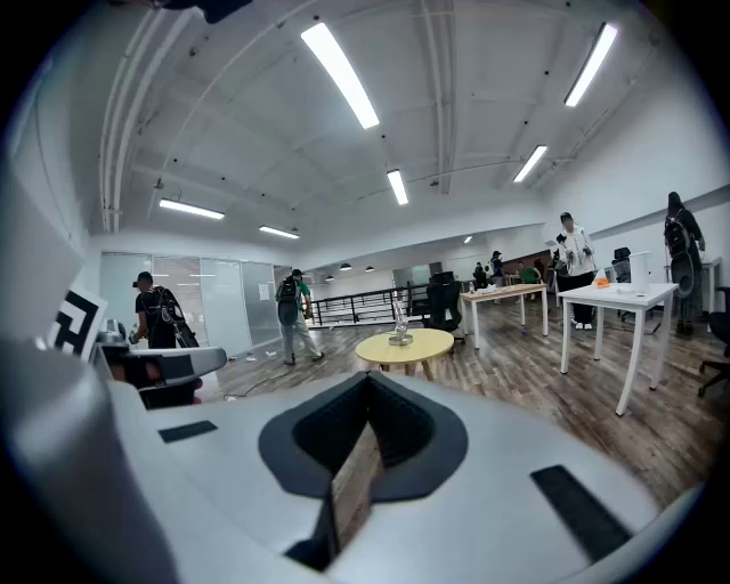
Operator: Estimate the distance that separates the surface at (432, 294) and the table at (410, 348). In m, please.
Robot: ~1.56 metres.
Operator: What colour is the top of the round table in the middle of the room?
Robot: The round table's top is pale yellow.
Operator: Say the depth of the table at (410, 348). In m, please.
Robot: ~0.91 metres.
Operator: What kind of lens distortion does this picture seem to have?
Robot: Wide-angle fisheye distortion
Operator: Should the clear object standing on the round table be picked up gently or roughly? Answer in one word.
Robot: Gently
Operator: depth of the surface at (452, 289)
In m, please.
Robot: ~2.24 metres.
